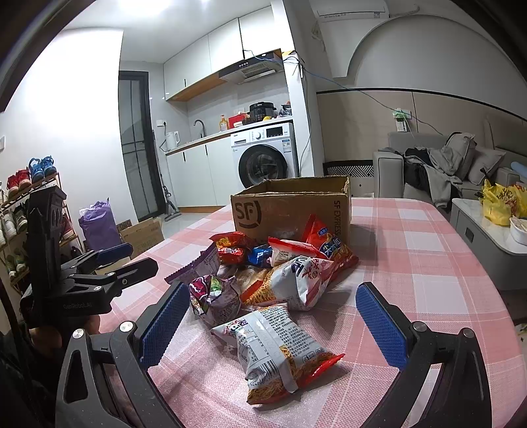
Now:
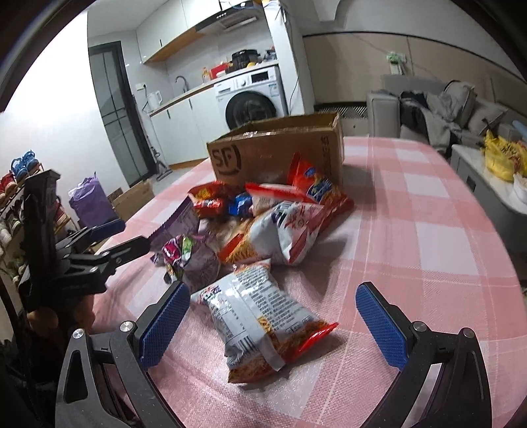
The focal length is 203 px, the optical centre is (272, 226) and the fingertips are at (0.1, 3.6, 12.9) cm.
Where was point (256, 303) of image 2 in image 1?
[279, 334]
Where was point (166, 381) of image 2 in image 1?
[180, 401]
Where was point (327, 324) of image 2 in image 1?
[335, 355]
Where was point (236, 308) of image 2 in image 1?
[261, 338]
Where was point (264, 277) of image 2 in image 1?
[285, 315]
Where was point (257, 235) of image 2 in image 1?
[277, 282]
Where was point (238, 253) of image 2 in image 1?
[259, 296]
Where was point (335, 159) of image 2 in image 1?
[344, 221]
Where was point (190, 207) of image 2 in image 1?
[215, 252]
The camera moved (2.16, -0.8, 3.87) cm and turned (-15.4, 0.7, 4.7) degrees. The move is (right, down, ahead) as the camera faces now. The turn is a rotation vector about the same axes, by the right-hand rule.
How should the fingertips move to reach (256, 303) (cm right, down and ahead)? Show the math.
Same point in image 1: (279, 334)
Lens distortion: too large to triangulate
Depth by eye ~ 14.3 cm
Right of the camera ~ -1.2 cm
Down from the camera ~ 5.8 cm
From the fingertips = (right, down, depth) - fingertips = (-1.2, 5.8, 14.3) - (0.1, 3.6, 12.9) = (-1.3, 2.2, 1.4) cm
Would the fingertips close on that exact spot? no
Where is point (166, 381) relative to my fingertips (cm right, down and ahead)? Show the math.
Same point in image 1: (180, 401)
Lens distortion: too large to triangulate
Depth by eye ~ 13.3 cm
Right of the camera ~ -10.5 cm
Down from the camera ~ 15.3 cm
From the fingertips = (right, down, depth) - fingertips = (-10.5, 15.3, 13.3) - (0.1, 3.6, 12.9) = (-10.6, 11.7, 0.4) cm
Would the fingertips close on that exact spot? no
